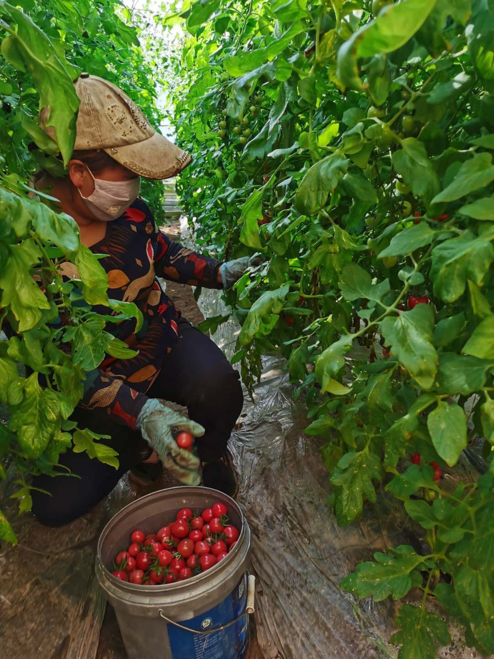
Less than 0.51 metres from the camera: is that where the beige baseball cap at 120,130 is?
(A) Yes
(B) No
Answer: (B)
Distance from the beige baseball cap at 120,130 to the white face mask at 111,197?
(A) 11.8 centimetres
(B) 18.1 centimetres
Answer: (A)
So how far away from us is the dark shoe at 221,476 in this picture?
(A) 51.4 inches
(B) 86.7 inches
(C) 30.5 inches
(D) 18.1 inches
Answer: (A)
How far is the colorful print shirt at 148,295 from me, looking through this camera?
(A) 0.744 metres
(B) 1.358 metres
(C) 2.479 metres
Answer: (B)
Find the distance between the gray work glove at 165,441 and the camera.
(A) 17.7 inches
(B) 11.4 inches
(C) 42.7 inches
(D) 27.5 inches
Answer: (C)
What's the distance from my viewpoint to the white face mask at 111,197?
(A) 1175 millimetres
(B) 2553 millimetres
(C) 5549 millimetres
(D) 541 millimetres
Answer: (A)
